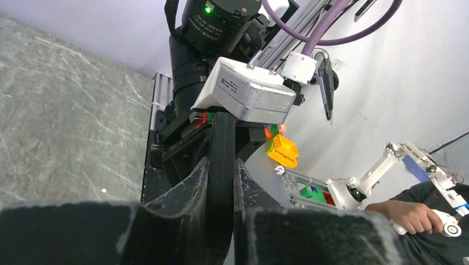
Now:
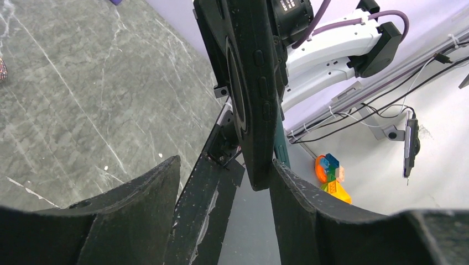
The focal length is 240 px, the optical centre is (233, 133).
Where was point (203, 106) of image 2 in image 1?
[130, 117]
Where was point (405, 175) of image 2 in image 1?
[328, 118]
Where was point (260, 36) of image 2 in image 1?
moved
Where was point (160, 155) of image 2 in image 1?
[104, 190]
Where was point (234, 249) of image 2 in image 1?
hidden
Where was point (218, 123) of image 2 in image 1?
[152, 129]
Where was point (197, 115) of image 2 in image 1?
[127, 131]
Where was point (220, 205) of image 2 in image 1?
hidden
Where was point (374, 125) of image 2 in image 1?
hidden
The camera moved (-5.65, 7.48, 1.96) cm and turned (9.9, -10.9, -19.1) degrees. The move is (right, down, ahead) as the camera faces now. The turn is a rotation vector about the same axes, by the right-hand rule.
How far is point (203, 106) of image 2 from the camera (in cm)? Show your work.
Same point in image 1: (130, 117)
Lens distortion: small
Corrected for the turn = (130, 117) rotated by (-9.9, 10.9, 19.1) degrees = (184, 134)
Parallax in y = 134 - 106 = 28 px
Pixels from centre = 134 - 133 = 1 px
Depth = (focal length * move down - pixels from centre * move ahead) / parallax = (240 * 7.48 - 1 * 1.96) / 28 = (1795.2 - 1.96) / 28 = 1793.24 / 28 = 64.0 cm
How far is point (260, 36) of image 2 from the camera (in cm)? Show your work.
Same point in image 1: it moved, so can't triangulate
Estimated depth ~ 9.1 cm
